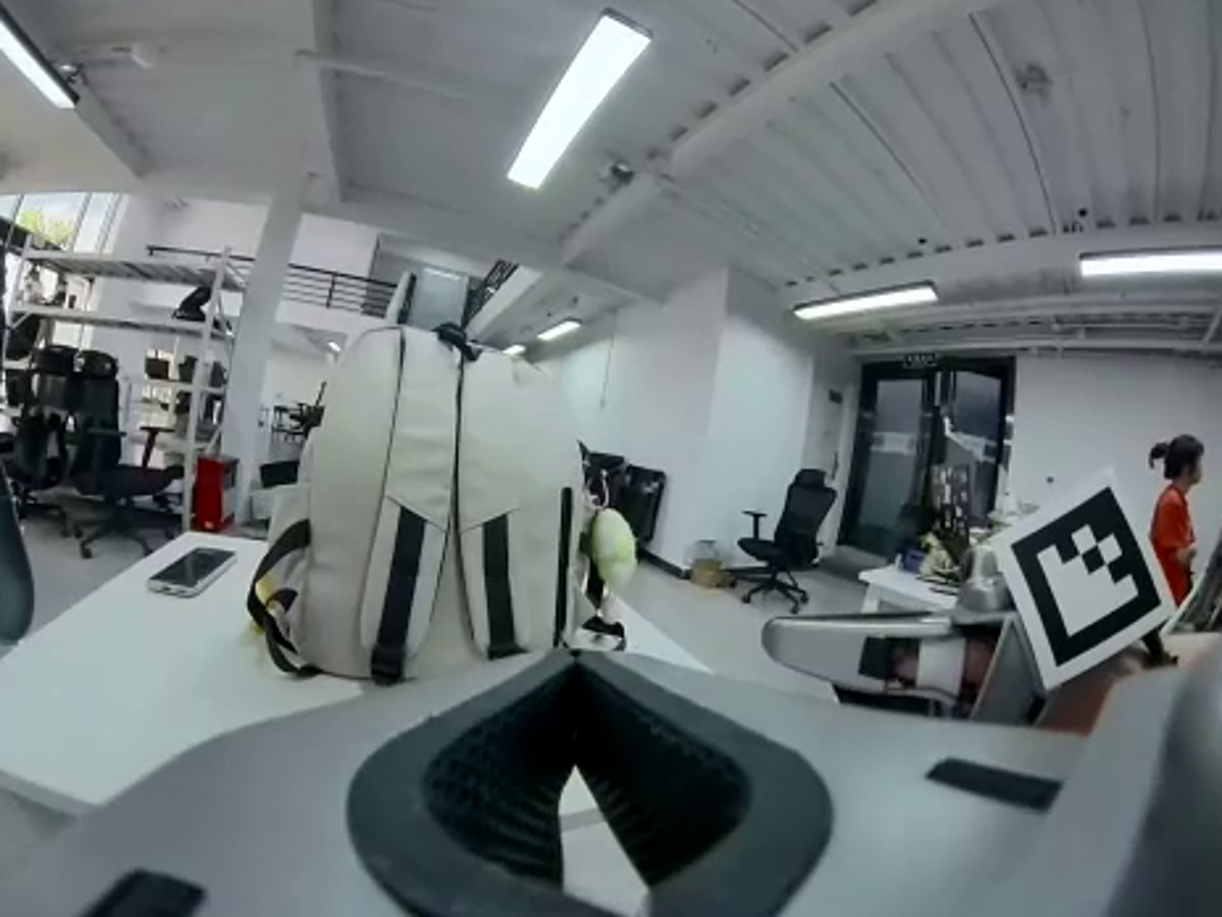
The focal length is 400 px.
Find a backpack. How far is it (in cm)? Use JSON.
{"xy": [422, 499], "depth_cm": 37.3}
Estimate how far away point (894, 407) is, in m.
4.077
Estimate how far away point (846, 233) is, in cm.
238.9
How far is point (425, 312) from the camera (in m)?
5.342
